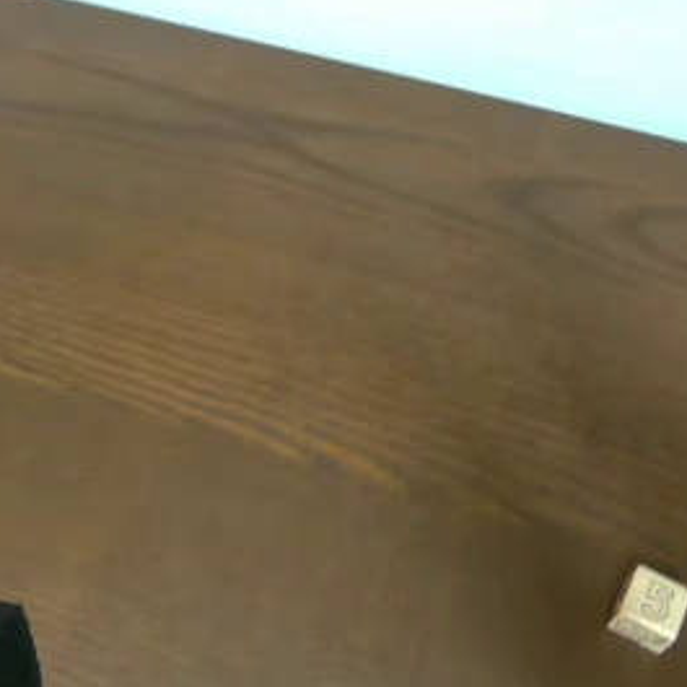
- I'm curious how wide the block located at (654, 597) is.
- ~3.3 centimeters
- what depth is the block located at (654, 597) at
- ~42.8 centimeters
